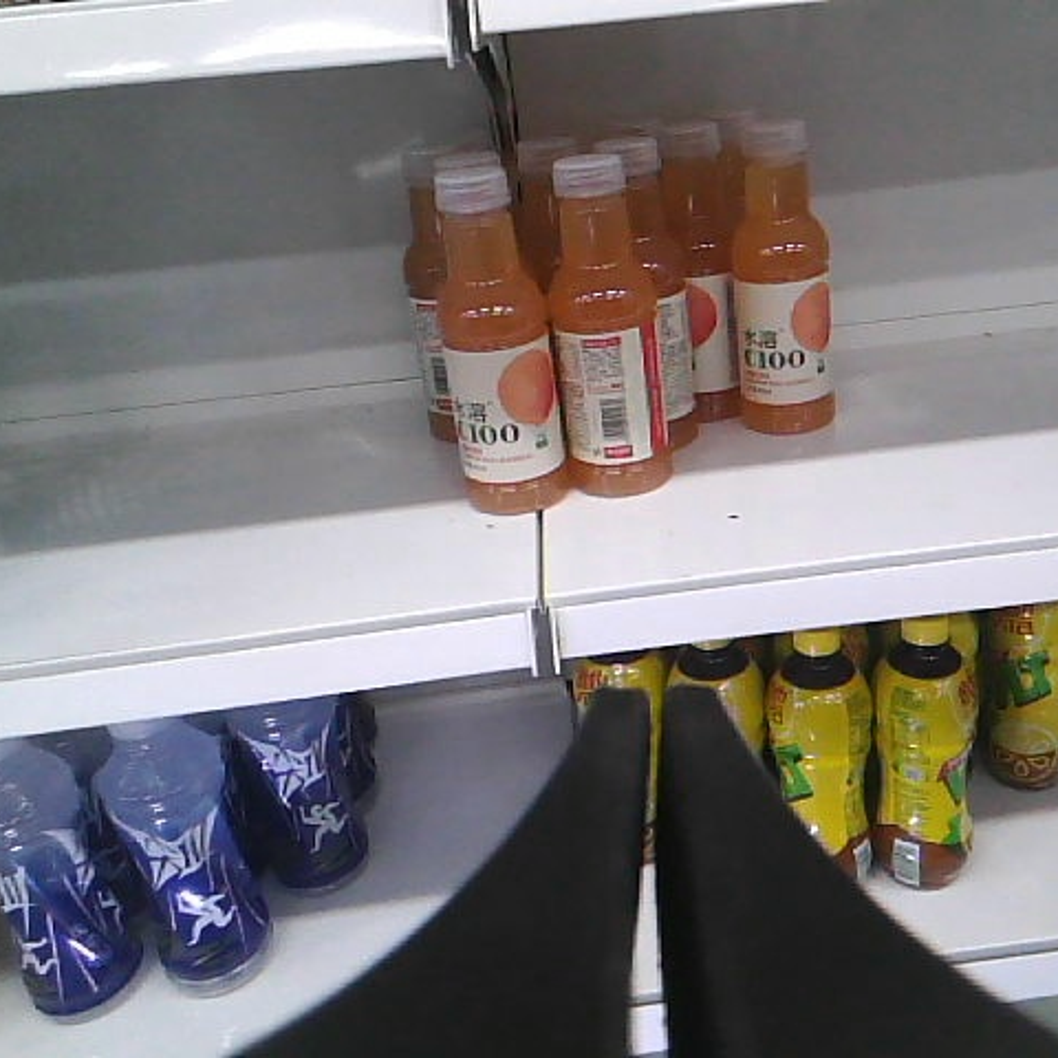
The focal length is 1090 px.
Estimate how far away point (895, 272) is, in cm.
86.1
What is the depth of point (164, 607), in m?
0.592
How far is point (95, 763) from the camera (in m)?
0.699
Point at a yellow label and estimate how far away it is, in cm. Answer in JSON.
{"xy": [821, 728], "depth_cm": 69.0}
